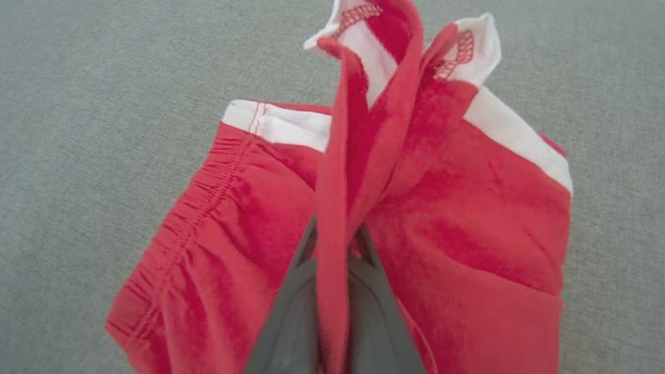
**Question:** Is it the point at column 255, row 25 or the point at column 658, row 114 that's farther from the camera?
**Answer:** the point at column 255, row 25

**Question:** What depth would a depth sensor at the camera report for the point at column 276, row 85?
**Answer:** approx. 222mm

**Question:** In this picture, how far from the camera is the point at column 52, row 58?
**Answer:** approx. 264mm

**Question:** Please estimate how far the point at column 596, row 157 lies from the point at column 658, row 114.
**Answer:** approx. 55mm

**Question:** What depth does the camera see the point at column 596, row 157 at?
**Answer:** approx. 172mm

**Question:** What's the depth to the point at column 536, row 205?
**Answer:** approx. 152mm

